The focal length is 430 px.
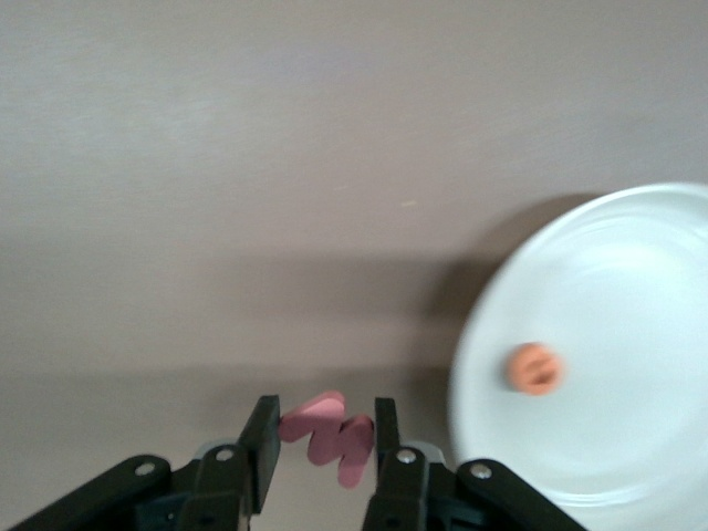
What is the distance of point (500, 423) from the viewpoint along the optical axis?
22.5 cm

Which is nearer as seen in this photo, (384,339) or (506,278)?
(506,278)

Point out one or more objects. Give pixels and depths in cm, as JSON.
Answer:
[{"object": "beige plate", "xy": [620, 277], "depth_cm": 22.2}]

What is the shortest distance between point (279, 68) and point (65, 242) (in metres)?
0.125

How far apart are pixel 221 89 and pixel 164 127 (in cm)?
3.1

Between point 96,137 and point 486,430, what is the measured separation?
23.3 centimetres

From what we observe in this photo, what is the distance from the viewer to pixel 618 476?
24.3 cm

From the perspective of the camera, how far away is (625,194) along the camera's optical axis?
196 millimetres

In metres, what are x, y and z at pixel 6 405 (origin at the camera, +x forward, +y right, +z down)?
(0.200, -0.165, 0.065)

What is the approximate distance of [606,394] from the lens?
233mm

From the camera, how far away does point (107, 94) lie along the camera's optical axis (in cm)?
18.5

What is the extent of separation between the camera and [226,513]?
8.9cm

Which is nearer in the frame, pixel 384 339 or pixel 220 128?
pixel 220 128

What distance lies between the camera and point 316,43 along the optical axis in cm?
19.2

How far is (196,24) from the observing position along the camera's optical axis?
0.185m

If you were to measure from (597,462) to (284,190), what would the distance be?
228mm

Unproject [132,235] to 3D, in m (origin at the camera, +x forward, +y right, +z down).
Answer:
(0.195, -0.103, -0.015)
